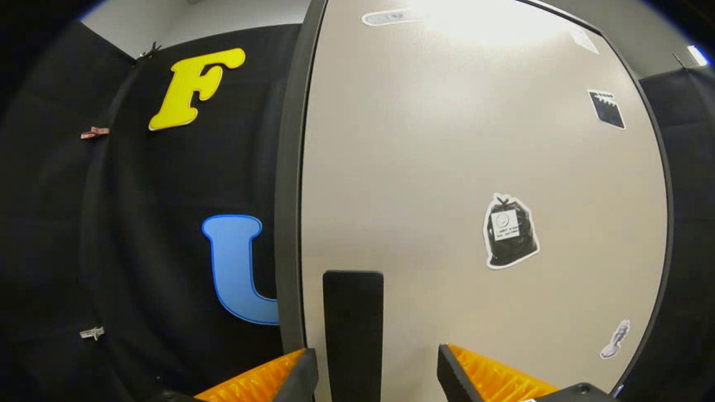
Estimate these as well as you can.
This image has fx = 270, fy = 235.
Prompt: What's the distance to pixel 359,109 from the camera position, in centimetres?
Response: 19.2 centimetres.

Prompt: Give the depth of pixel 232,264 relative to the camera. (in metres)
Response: 0.546 metres.

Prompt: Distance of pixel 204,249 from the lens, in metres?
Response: 0.546 metres.

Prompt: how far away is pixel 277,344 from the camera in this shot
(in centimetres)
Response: 52.1 centimetres.

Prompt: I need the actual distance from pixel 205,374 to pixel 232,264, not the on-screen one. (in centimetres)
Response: 38.2 centimetres.

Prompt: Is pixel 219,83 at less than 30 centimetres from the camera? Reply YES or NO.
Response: NO.

